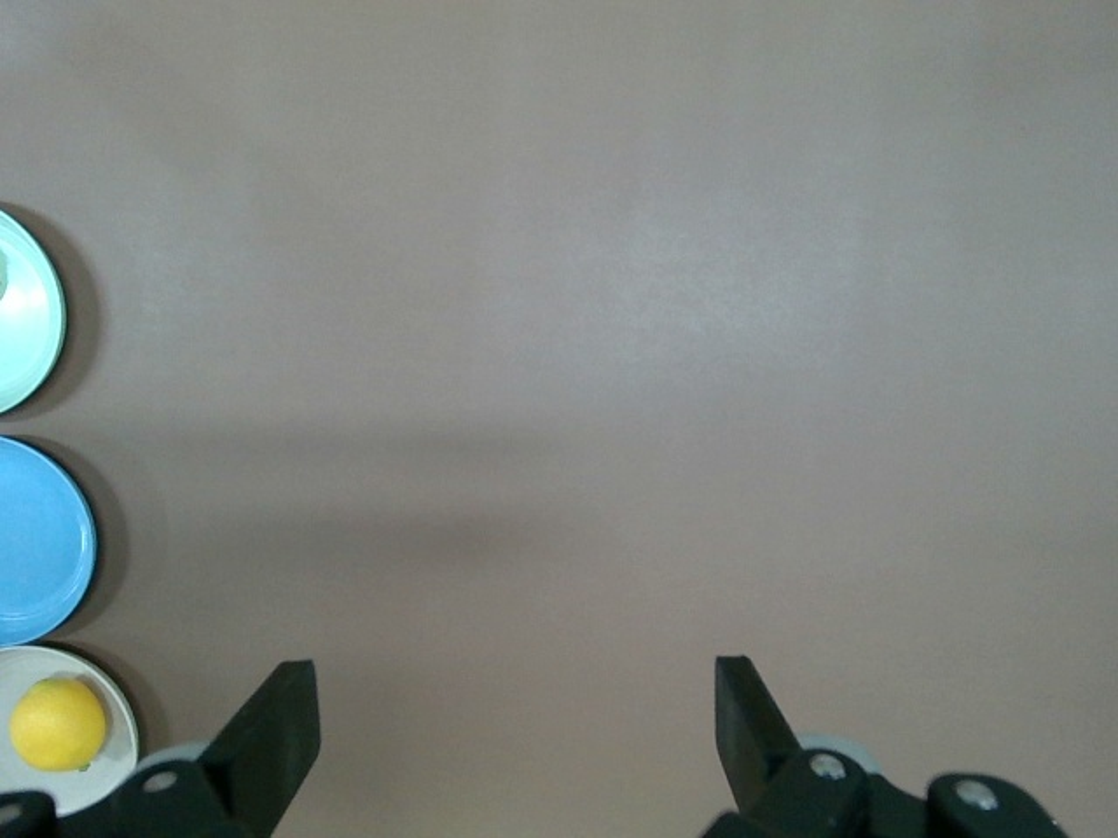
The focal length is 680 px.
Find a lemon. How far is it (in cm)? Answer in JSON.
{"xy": [58, 725], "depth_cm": 58.4}
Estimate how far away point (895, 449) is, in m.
0.595
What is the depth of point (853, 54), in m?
0.564
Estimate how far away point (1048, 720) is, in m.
0.615
